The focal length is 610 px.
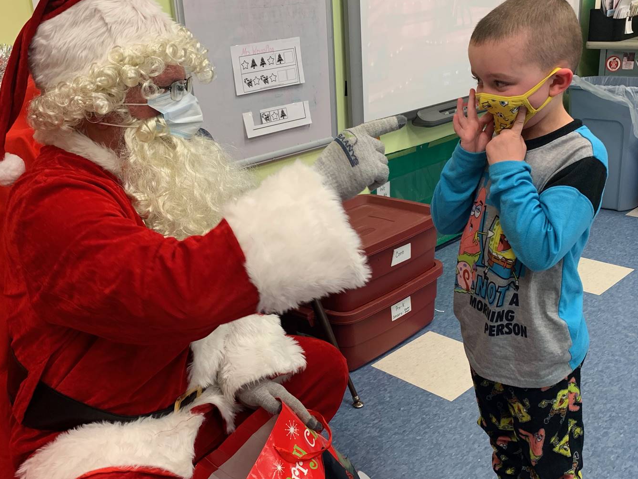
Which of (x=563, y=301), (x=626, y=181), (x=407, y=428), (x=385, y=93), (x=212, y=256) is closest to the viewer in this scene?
(x=212, y=256)

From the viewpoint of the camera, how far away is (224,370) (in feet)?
4.35

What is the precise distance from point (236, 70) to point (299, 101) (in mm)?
288

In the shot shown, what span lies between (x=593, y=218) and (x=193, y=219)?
2.31 ft

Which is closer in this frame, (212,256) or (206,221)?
(212,256)

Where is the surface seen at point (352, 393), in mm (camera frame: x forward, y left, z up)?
(1843, -102, -467)

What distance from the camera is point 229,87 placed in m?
1.96

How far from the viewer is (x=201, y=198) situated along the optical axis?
1155 millimetres

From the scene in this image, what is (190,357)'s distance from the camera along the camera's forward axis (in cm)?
132

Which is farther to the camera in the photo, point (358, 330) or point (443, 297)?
point (443, 297)

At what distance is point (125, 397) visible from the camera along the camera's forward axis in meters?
1.14

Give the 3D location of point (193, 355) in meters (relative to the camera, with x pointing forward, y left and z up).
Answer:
(1.31, 0.27, -0.25)

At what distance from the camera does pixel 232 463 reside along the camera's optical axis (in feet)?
4.06

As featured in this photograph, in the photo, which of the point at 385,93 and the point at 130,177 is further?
the point at 385,93

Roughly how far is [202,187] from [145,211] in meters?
0.12

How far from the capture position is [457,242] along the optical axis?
2.94m

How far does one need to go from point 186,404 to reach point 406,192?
1.69 m

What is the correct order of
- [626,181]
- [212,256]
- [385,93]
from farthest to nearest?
[626,181] > [385,93] > [212,256]

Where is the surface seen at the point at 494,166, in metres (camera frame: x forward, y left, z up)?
(1.02, -0.29, 0.12)

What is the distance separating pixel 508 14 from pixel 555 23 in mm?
77

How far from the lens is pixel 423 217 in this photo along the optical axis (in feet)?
6.87

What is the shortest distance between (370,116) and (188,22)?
839mm

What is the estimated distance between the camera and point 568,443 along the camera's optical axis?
3.69 ft
